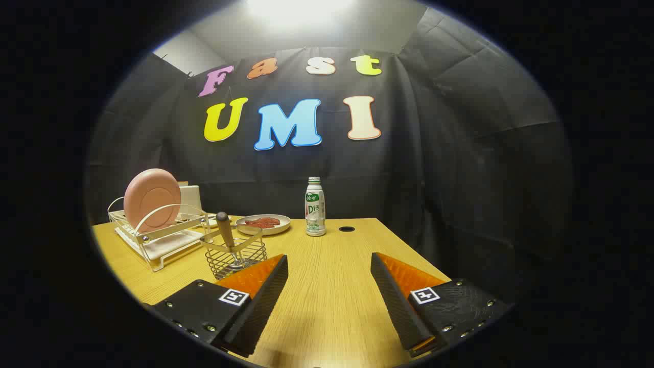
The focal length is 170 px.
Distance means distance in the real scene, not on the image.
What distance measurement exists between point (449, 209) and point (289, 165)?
746mm

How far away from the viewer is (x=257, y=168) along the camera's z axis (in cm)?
78.6

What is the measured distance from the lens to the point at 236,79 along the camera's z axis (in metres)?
0.76

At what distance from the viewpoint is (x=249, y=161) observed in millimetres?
782

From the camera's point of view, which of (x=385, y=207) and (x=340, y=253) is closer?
(x=340, y=253)

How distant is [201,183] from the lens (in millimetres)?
753

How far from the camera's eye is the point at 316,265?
0.29 metres

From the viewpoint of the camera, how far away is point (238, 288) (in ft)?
0.25

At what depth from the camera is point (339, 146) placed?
0.78 metres

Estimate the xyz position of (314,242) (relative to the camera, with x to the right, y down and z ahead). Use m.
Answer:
(-0.045, 0.159, 0.433)

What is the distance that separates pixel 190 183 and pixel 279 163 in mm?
604

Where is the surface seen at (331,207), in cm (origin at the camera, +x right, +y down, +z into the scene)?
(-0.1, 9.3, 79.2)

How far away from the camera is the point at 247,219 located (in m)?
0.60

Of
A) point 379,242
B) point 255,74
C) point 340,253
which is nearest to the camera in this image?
point 340,253

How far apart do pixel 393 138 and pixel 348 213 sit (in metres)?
0.49

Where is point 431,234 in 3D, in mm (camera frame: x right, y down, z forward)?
(459, 228, 643)

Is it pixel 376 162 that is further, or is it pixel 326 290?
pixel 376 162

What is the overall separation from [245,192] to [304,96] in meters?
0.67

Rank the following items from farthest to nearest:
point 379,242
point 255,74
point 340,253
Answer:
point 255,74 > point 379,242 > point 340,253

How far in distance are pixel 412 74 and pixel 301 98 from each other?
2.228ft

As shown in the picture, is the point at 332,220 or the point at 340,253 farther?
the point at 332,220

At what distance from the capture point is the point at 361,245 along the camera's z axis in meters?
0.40

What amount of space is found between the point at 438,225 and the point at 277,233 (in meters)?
0.64
